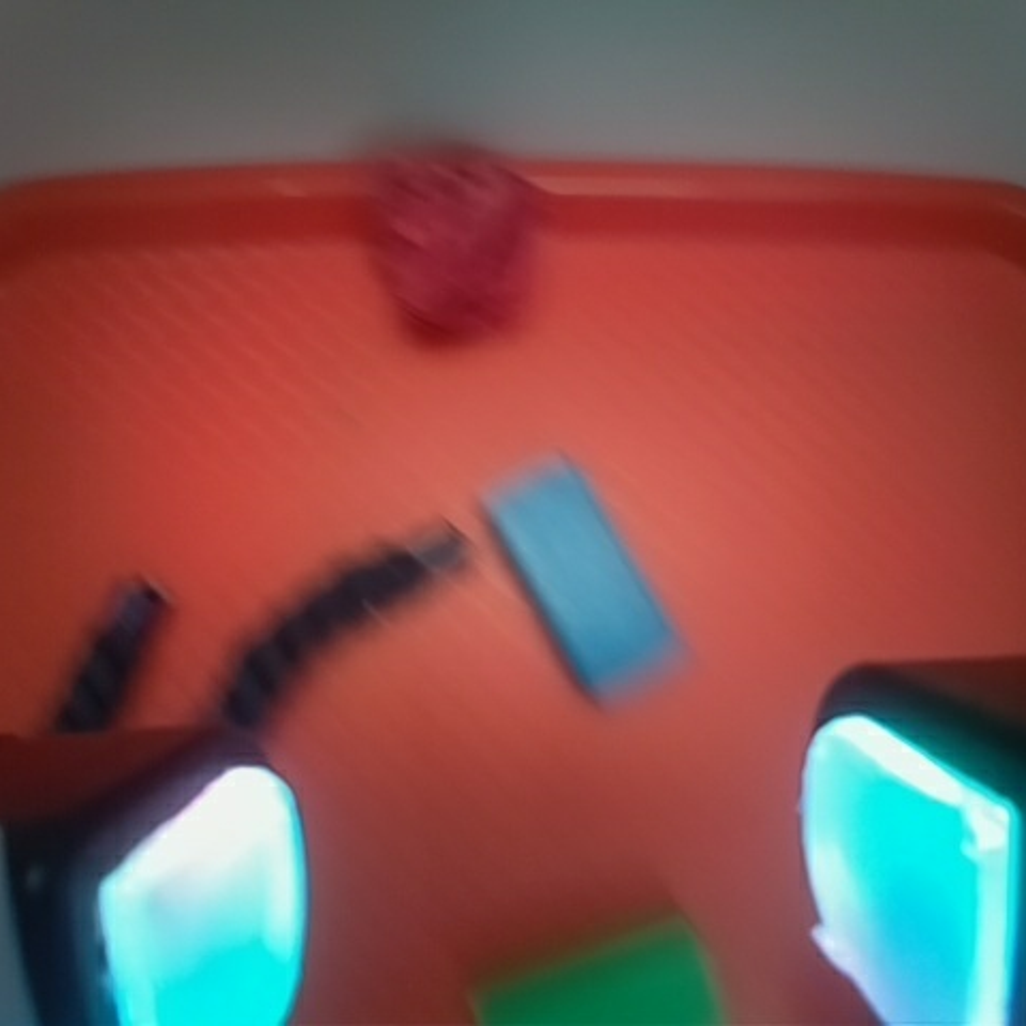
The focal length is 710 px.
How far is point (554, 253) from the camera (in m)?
0.229
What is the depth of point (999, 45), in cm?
18.6
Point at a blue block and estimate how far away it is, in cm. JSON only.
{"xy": [610, 629], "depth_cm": 20.1}
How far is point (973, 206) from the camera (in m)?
0.227
